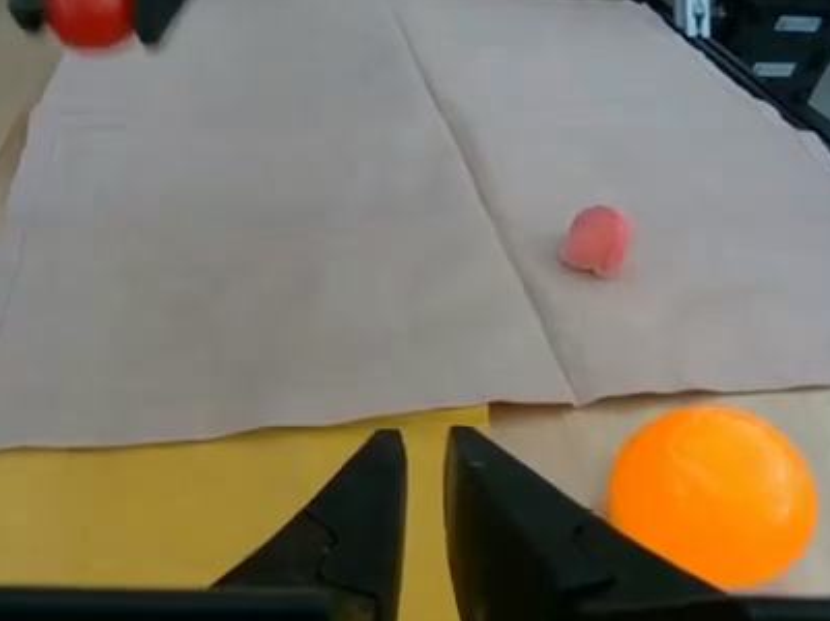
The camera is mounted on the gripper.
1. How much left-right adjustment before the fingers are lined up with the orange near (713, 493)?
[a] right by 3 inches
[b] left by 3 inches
[a] right by 3 inches
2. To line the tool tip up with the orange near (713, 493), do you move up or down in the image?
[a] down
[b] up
[a] down
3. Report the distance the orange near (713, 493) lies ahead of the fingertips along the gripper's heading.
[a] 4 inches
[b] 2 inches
[b] 2 inches
